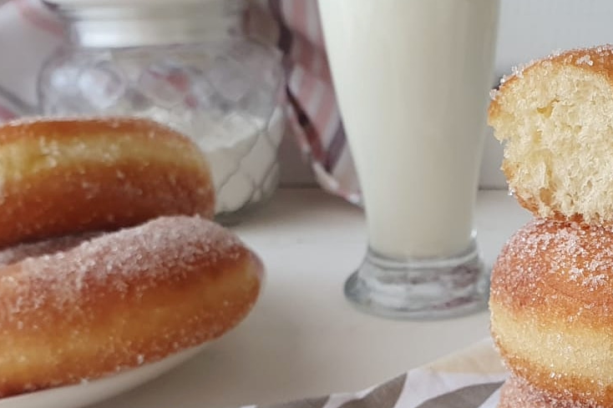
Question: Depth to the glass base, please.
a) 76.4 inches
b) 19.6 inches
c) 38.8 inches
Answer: b

